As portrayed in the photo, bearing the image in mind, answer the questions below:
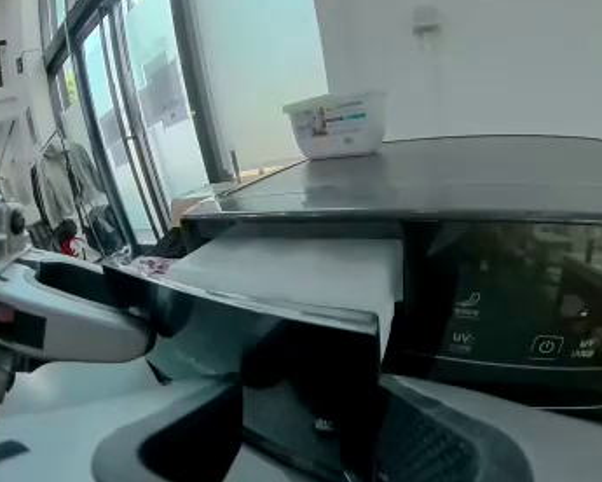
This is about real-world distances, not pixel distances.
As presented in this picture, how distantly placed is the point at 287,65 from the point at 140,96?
1324mm

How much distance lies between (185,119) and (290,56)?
871 mm

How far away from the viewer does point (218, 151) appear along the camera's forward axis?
1590 millimetres

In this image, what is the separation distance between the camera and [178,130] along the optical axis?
169.0cm

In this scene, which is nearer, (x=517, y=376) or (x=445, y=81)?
(x=517, y=376)

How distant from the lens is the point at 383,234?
139 mm

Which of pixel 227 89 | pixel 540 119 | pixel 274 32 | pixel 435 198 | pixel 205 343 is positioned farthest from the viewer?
pixel 227 89

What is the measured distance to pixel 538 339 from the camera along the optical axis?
10.9cm

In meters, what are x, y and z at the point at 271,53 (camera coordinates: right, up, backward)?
(-0.155, 0.946, -1.171)

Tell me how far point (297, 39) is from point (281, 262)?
4.440 feet

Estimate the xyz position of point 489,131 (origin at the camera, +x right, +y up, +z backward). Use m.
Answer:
(0.614, 0.364, -0.716)

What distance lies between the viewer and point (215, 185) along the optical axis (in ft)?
4.837

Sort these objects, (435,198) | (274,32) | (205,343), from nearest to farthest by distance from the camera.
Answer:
(205,343)
(435,198)
(274,32)

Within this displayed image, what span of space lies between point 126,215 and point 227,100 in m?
1.824

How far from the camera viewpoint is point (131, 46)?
1.576m

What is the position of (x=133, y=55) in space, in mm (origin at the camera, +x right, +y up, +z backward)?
(-1293, 1434, -1601)

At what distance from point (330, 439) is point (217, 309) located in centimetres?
7.4

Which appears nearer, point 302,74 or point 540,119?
point 540,119

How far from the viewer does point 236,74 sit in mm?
1309

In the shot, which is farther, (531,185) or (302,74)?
(302,74)

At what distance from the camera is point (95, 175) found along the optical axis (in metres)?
2.287

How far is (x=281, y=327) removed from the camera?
0.089m

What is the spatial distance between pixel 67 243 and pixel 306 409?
3.476 metres
